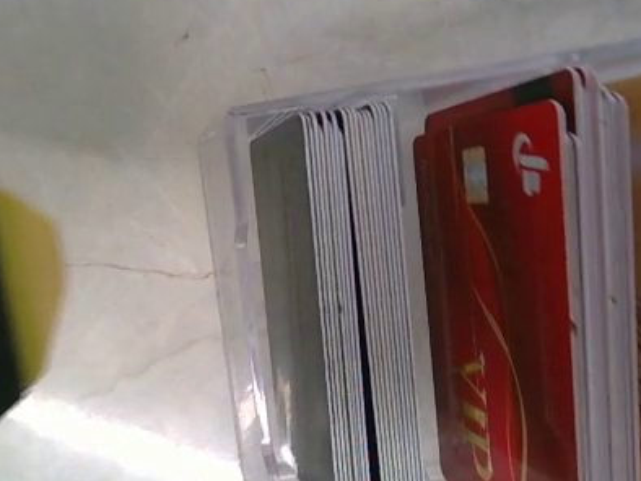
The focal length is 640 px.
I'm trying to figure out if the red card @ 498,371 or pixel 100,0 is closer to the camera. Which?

red card @ 498,371

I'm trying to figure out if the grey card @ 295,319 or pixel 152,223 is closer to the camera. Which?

grey card @ 295,319

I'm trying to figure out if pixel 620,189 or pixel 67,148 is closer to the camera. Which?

pixel 620,189

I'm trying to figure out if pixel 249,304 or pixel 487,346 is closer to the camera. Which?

pixel 487,346

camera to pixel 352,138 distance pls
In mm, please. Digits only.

118

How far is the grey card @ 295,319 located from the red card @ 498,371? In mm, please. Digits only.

43

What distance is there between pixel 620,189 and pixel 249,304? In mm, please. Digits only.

105

